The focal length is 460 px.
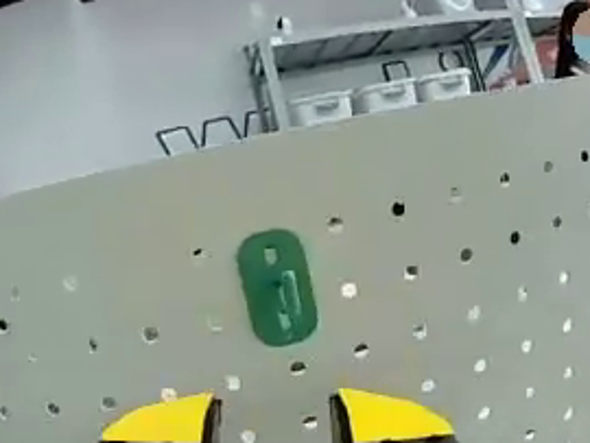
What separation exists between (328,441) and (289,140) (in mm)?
123

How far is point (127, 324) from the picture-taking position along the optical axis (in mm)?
165

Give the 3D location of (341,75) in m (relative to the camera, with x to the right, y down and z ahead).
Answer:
(0.295, -0.893, 2.738)

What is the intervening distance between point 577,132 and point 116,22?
286.5 centimetres

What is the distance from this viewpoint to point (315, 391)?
176mm

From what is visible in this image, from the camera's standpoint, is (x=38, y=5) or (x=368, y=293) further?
(x=38, y=5)

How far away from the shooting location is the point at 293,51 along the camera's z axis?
7.296 ft

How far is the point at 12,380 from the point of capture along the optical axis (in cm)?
16.0

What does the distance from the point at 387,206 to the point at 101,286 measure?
11.3 centimetres

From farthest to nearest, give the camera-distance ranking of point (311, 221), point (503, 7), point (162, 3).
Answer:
point (162, 3) > point (503, 7) > point (311, 221)

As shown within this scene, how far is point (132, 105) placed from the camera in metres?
2.53

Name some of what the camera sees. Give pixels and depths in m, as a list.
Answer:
- white perforated mounting plate (551, 271): 0.188 m
- green hook assembly (278, 286): 0.171 m

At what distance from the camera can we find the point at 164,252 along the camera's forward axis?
16.6 cm

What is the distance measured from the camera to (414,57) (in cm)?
281.7

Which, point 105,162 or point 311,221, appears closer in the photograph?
point 311,221

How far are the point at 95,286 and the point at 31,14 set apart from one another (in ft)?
9.73

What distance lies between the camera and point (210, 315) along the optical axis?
16.9 centimetres

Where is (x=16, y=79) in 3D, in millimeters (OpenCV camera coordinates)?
(-1665, -821, 2312)
